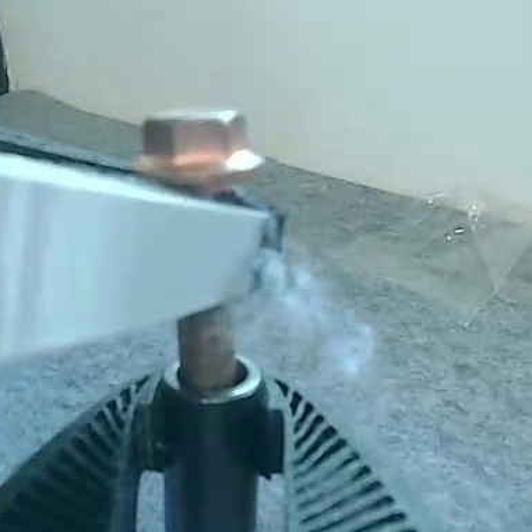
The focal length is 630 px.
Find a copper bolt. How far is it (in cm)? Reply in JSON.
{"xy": [198, 151], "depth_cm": 9.8}
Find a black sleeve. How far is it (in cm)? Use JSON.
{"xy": [208, 469], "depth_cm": 11.0}
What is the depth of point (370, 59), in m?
0.476
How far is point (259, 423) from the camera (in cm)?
11.2
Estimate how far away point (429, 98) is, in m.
0.462
